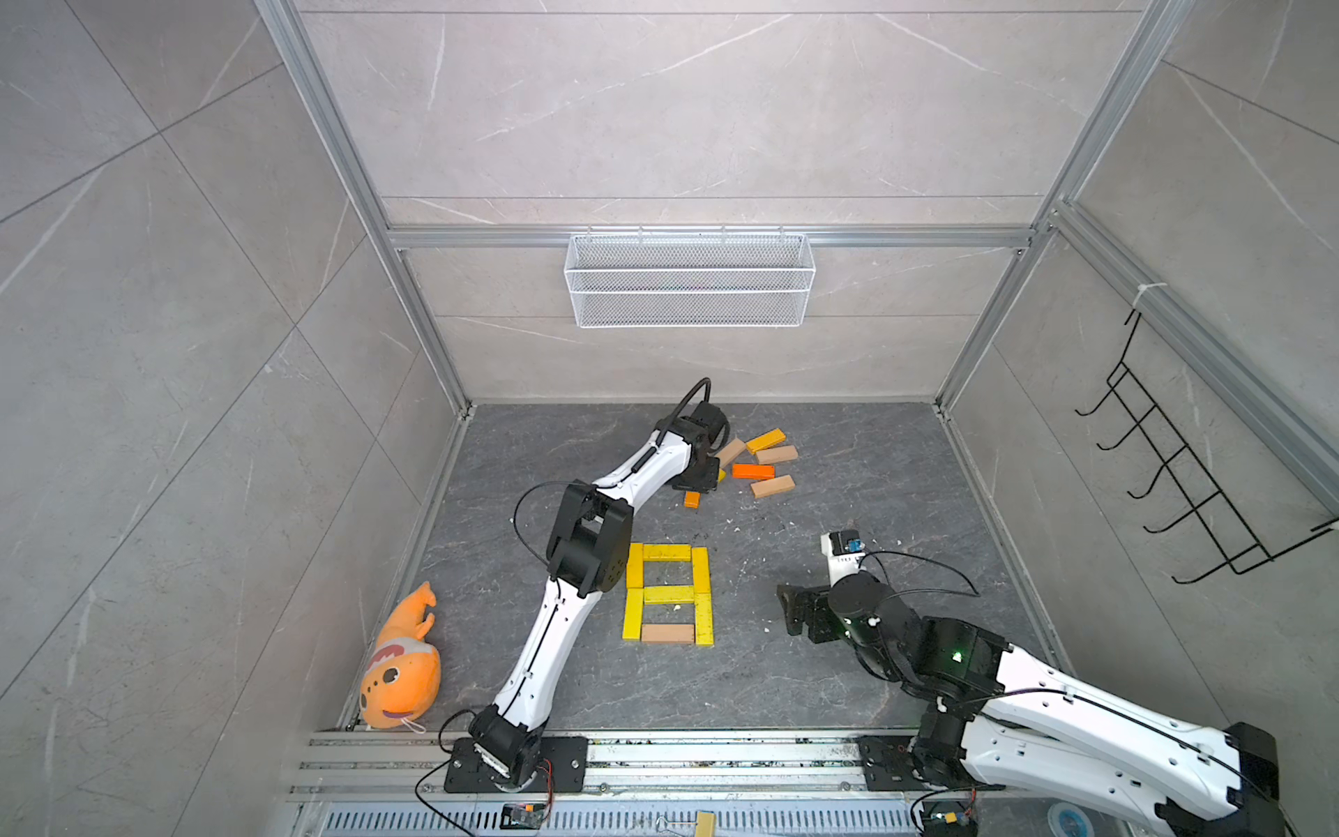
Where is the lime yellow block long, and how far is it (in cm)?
(673, 594), 91.3 cm
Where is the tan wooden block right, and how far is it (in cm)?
(651, 633), 86.9 cm
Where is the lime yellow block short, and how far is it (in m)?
(700, 556), 0.960 m
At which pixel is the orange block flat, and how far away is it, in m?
(737, 471), 1.091 m
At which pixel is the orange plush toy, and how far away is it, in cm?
(400, 682), 74.0 cm
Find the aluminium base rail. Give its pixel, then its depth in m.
(707, 785), 0.745 m
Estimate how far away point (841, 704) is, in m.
0.810
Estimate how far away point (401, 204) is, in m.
0.901
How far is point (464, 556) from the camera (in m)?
0.975
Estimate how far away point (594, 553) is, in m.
0.641
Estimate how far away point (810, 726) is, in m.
0.790
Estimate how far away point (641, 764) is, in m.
0.766
